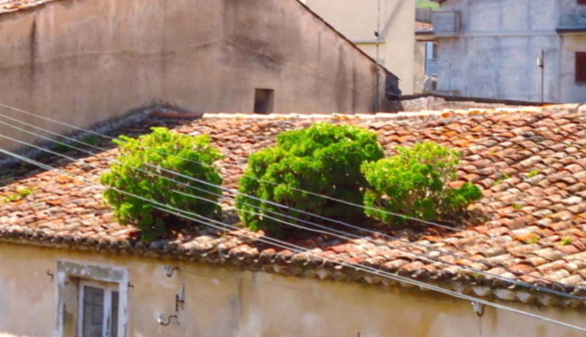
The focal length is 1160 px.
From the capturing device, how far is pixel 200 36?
20536 mm

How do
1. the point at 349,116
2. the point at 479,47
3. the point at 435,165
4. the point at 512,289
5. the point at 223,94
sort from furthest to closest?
the point at 479,47, the point at 223,94, the point at 349,116, the point at 435,165, the point at 512,289

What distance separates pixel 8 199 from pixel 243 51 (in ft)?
20.2

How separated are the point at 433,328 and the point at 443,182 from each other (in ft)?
6.18

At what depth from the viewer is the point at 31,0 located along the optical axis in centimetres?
1884

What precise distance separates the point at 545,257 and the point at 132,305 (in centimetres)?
578

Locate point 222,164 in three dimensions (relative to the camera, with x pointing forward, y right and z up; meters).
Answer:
(15.92, -0.97, 0.06)

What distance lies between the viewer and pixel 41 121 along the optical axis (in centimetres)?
1876

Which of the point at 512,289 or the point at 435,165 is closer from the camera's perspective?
the point at 512,289

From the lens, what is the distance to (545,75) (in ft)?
132

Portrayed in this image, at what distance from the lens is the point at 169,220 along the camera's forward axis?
14.0 m

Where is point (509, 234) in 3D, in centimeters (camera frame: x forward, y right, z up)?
(1137, 212, -64)

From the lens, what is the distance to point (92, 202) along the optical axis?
1554 cm

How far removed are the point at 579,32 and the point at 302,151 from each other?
28.8 m

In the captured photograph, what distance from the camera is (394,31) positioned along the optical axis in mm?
36166

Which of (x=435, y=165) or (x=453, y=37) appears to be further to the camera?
(x=453, y=37)

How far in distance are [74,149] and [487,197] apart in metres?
8.32

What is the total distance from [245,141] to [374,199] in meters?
4.71

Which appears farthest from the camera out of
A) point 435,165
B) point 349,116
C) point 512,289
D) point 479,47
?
point 479,47

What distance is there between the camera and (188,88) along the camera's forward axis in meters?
20.6

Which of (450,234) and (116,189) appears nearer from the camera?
(450,234)

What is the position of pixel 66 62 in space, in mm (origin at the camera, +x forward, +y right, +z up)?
(18986, -3731, 1747)

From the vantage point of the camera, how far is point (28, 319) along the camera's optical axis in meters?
15.6
